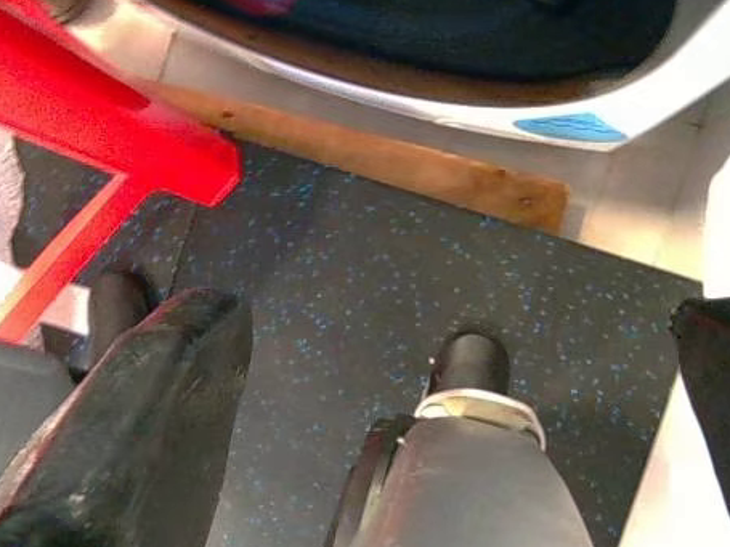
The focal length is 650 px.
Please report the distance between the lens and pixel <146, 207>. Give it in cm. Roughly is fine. 65 cm.
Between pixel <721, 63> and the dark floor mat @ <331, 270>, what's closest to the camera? Pixel <721, 63>.
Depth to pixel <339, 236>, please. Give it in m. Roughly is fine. 0.62 m.
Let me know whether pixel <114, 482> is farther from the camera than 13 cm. No.
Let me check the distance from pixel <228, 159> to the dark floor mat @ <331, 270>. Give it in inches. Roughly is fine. 6 in.
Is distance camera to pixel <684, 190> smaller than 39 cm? No.
